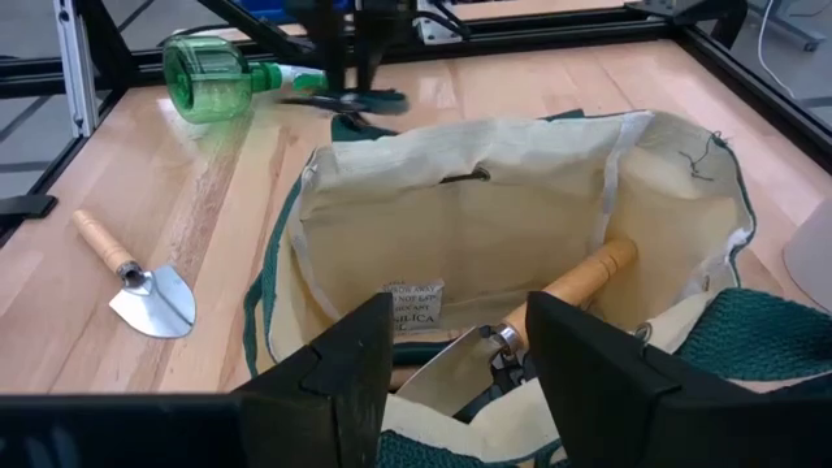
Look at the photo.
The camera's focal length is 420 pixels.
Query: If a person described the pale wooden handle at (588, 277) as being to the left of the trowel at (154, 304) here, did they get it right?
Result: no
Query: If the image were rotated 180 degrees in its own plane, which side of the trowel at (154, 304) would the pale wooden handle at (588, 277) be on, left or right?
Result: left
